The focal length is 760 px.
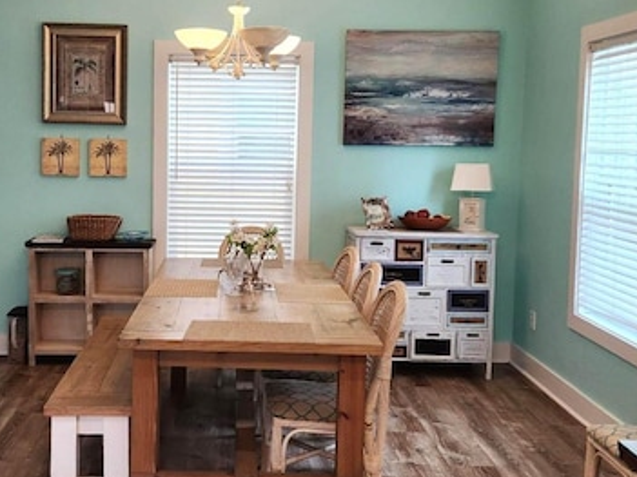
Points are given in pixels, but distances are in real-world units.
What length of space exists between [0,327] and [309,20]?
2.98 m

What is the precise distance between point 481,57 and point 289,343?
3.15 m

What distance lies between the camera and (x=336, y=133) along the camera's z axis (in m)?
5.16

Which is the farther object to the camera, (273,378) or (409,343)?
(409,343)

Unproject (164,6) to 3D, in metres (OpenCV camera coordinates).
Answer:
(-1.03, -1.56, 4.93)

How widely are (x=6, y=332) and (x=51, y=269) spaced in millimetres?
562

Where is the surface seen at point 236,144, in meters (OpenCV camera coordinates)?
(-0.56, -0.65, 5.14)

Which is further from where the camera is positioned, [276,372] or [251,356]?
[276,372]

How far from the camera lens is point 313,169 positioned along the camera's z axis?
17.0 ft

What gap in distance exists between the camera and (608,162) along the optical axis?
13.5 ft

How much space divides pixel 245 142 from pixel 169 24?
37.1 inches

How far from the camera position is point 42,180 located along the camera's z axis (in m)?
4.98

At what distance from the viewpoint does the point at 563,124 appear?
4613mm

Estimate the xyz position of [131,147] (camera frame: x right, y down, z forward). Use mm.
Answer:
(-1269, -616, 5027)

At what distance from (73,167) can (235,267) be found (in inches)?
83.2

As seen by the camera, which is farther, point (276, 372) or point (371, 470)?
point (276, 372)

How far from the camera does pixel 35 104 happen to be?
4.90m

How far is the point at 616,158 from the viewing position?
4.03 m

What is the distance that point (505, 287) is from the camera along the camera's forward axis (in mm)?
5403

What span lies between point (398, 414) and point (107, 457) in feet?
6.28

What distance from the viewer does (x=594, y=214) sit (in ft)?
14.0

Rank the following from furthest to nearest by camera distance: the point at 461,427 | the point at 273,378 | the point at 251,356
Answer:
the point at 461,427 > the point at 273,378 > the point at 251,356

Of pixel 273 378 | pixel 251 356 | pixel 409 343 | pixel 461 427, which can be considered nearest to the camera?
pixel 251 356
